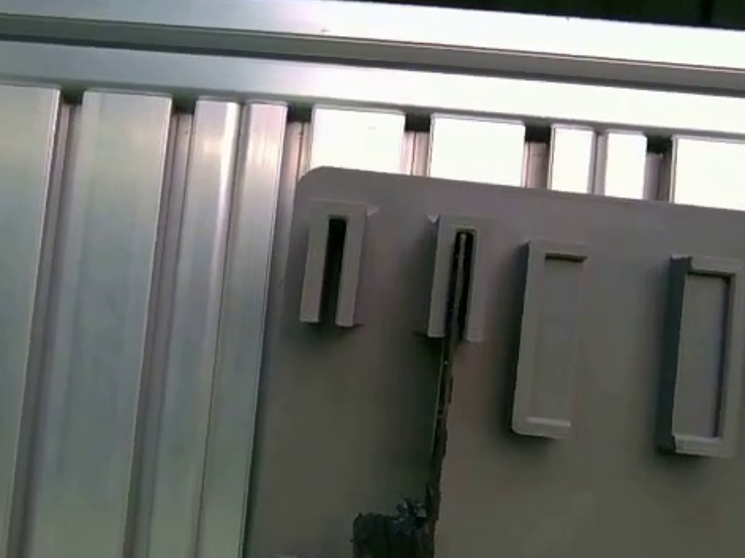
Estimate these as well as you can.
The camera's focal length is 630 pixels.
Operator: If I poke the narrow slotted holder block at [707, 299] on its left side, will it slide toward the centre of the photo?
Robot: no
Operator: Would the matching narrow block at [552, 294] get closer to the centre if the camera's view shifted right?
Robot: yes
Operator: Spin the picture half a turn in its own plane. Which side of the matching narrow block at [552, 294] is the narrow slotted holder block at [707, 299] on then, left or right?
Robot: left
